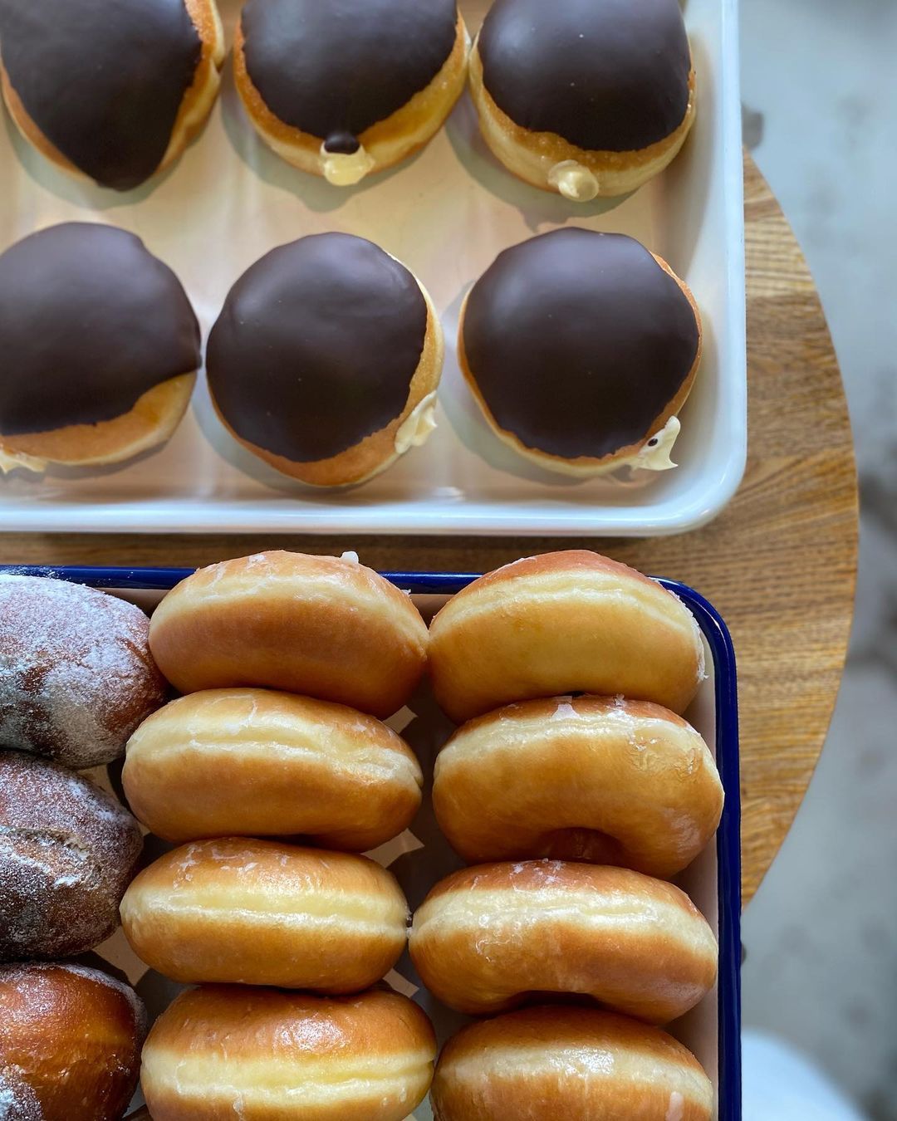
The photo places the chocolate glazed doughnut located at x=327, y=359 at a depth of 51.0 cm.
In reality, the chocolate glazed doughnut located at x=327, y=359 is 8.4 cm wide.
